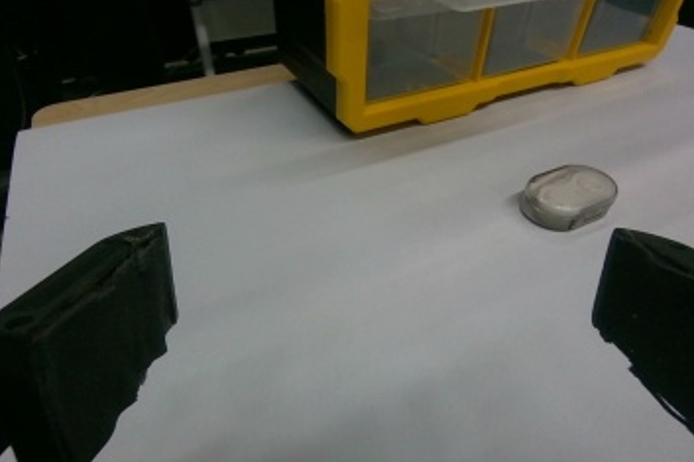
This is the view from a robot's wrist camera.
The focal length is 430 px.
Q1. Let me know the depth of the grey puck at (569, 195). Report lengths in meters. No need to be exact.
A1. I'd estimate 0.27 meters.

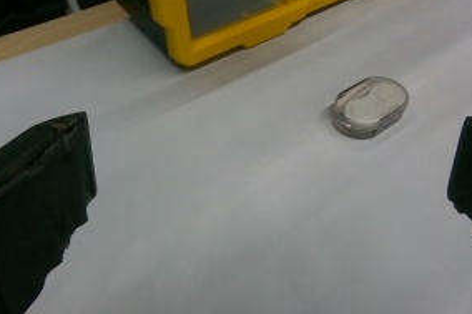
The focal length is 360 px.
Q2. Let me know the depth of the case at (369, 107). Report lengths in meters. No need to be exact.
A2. I'd estimate 0.27 meters.

